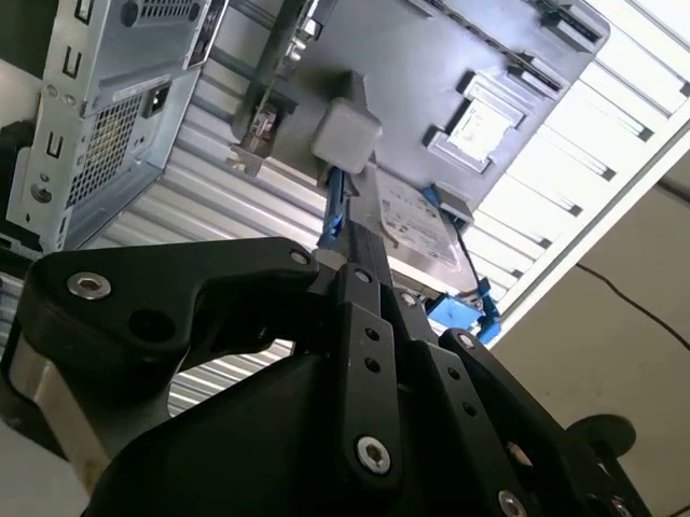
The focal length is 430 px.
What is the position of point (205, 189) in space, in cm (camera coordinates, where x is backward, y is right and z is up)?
(-37.4, -12.2, 6.0)

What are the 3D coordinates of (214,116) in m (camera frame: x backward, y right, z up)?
(-0.342, -0.105, 0.113)

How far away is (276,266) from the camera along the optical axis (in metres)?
0.103

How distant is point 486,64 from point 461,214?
0.113m

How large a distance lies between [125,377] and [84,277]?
19 mm

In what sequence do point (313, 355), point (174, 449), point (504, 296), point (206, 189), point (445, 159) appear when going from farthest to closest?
point (504, 296)
point (206, 189)
point (445, 159)
point (313, 355)
point (174, 449)

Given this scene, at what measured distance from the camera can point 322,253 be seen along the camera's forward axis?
0.133 meters

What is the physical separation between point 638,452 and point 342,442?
2439mm

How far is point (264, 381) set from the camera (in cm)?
7.6

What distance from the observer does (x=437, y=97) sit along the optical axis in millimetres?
326

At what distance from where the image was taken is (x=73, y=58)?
0.164 m

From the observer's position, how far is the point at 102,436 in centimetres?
6.1

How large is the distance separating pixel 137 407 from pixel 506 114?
12.95 inches

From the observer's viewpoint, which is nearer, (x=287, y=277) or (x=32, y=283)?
(x=32, y=283)

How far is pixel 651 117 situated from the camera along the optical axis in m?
0.343

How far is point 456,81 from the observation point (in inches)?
12.58

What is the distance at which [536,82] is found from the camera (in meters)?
0.300

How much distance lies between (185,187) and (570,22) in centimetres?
31.9

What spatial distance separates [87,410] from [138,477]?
18 mm

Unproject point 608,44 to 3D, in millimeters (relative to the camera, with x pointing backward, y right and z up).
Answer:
(-315, 197, 159)

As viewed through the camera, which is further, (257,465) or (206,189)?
(206,189)

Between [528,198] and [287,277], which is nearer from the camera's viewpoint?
[287,277]

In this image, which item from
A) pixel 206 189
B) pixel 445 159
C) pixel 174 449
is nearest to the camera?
pixel 174 449
